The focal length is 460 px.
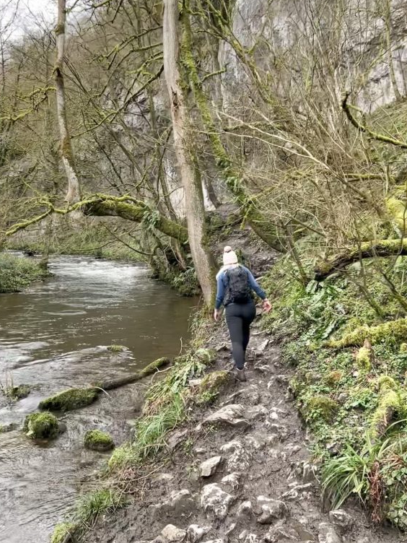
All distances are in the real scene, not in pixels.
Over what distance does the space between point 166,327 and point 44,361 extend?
3.33 metres

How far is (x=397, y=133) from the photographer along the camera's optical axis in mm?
7997

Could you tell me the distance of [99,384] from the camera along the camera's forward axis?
320 inches

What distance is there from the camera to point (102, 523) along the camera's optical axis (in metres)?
4.16

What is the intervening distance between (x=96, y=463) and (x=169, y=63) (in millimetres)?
7415

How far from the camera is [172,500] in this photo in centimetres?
413

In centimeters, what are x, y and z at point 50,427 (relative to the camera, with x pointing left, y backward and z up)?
(212, -643, -216)

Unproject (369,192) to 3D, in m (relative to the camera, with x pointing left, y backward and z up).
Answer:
(-2.17, -6.21, 1.05)

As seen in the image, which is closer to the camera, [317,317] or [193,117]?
[317,317]

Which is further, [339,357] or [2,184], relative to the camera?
[2,184]

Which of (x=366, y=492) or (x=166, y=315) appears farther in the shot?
(x=166, y=315)

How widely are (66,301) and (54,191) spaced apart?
821cm

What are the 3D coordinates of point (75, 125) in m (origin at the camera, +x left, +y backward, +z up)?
(5.16, -18.15, 5.89)

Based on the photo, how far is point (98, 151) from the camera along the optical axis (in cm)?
2079

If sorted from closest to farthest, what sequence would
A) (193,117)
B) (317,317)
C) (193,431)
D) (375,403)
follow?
(375,403) < (193,431) < (317,317) < (193,117)

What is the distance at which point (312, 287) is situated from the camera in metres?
7.68

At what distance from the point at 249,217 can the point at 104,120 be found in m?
4.38

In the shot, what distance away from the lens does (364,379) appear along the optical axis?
469 cm

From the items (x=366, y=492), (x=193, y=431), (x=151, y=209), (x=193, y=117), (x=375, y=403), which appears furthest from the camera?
(x=193, y=117)

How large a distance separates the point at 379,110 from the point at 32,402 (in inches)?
378

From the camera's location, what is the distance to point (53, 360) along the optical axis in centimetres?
981

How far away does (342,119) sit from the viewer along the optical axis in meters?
6.06

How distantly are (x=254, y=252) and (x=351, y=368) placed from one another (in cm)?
993
